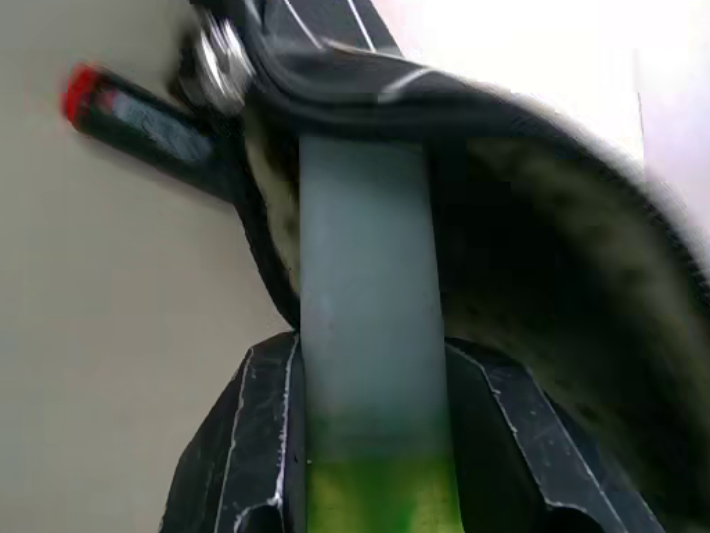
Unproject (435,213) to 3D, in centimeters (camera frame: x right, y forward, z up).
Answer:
(1.4, 9.7, 0.9)

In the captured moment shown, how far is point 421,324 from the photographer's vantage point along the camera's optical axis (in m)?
0.09

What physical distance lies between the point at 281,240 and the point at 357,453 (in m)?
0.04

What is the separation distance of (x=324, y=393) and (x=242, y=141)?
5.1 cm

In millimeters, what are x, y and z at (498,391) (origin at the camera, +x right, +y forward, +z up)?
(19, 74, -17)

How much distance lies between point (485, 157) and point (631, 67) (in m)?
0.21

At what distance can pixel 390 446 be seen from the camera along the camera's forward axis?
0.08 meters

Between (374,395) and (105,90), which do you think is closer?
(374,395)

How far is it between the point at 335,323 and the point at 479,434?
27mm

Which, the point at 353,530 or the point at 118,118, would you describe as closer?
the point at 353,530

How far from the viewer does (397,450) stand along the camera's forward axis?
8.0 centimetres

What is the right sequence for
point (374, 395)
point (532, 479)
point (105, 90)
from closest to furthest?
point (532, 479)
point (374, 395)
point (105, 90)

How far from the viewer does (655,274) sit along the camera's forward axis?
0.225 feet

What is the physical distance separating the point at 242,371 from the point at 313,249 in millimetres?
24

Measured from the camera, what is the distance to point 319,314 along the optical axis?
87 mm

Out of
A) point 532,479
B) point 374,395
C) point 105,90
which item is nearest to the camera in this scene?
point 532,479

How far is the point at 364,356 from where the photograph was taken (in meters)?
0.09

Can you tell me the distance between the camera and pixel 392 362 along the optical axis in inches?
3.35

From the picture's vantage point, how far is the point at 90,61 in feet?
0.50

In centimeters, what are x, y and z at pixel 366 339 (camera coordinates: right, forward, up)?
(0.2, 8.6, -1.2)

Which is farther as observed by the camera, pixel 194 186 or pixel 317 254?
pixel 194 186

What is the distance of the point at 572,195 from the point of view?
0.07 meters
